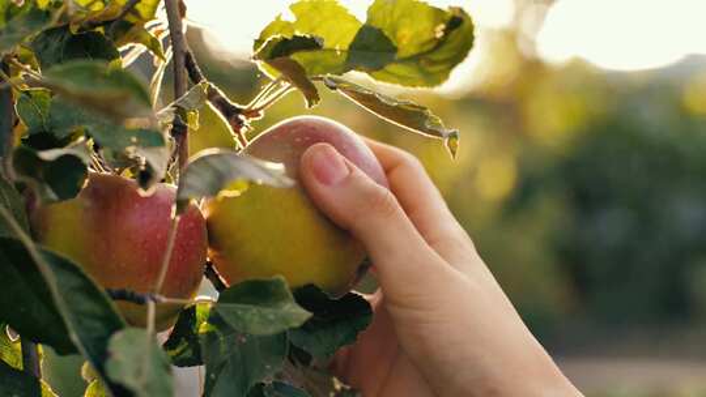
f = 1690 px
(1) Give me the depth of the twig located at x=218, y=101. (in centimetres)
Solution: Close to 73.4 cm.
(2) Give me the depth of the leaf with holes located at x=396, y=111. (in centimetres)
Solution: Close to 73.1 cm.
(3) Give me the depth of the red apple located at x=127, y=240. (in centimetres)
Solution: Close to 68.5 cm.
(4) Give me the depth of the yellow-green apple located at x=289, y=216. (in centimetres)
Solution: Close to 74.3 cm.
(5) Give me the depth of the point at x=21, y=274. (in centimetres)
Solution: Close to 60.8 cm.
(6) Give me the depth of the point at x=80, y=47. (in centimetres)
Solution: Close to 67.9 cm.
